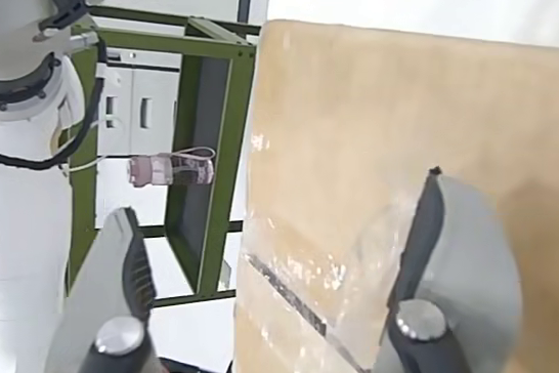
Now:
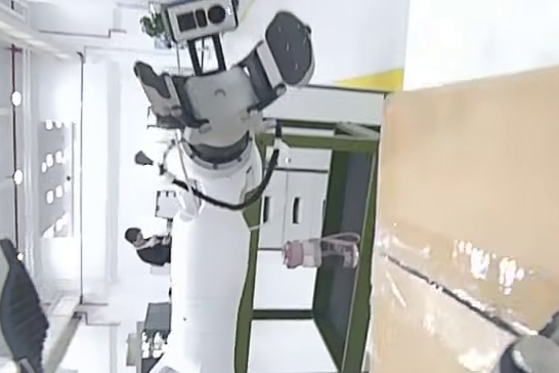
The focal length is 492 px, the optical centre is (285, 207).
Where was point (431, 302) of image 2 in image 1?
[318, 356]
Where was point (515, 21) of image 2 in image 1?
out of view
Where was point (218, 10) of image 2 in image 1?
out of view
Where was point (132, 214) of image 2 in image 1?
out of view
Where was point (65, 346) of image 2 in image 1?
out of view
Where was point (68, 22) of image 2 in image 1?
out of view
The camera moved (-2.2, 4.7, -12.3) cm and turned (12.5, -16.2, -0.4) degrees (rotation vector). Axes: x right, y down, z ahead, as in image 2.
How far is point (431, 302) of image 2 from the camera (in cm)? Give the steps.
Same point in image 1: (318, 356)
Lens distortion: small
Without the rotation = (318, 356) rotated by (-12.5, 16.2, 0.4) degrees = (475, 500)
Disparity in y = 500 - 302 = 198 px
Pixels from centre = 500 - 207 = 293 px
Depth = (focal length * move down - pixels from centre * move ahead) / disparity = (492 * 4.7 - 293 * (-12.3)) / 198 = (2312.4 - (-3603.9)) / 198 = 5916.3 / 198 = 29.9 cm
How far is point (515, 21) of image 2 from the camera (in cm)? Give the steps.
Same point in image 1: out of view, so can't triangulate
Depth: about 46.3 cm
